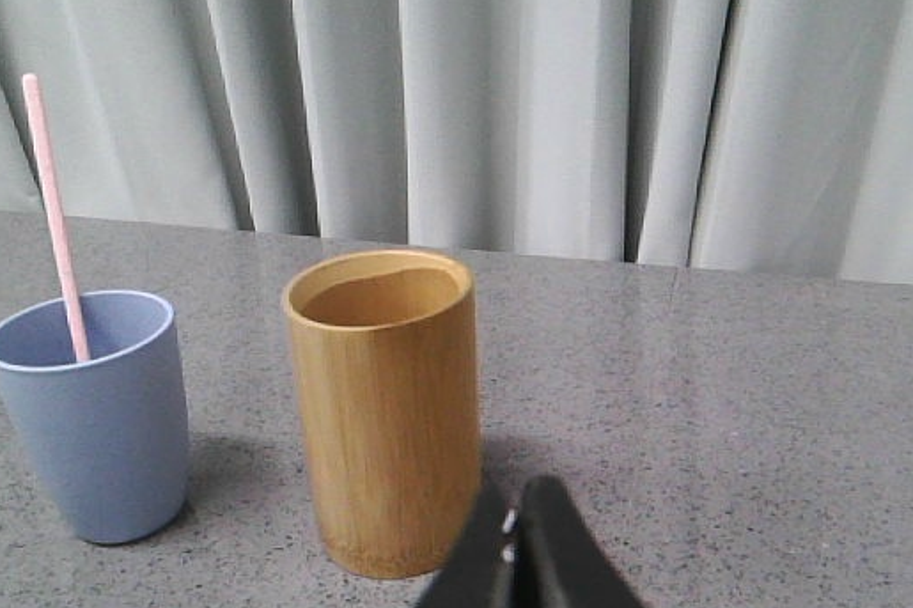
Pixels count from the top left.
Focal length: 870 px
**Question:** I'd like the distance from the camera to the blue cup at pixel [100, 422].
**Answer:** 37.6 centimetres.

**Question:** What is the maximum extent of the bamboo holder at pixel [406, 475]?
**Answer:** 14.8 centimetres.

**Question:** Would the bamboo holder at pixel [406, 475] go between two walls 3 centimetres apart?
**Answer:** No.

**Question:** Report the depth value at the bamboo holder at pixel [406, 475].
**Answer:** 36.8 centimetres.

